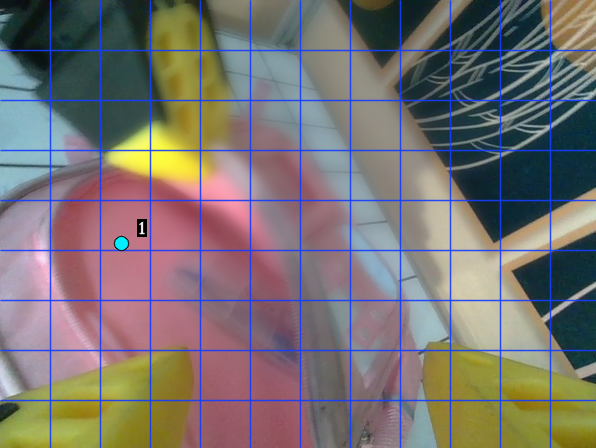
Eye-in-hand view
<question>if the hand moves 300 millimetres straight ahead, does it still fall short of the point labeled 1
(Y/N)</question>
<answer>N</answer>
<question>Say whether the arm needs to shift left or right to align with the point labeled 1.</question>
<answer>left</answer>
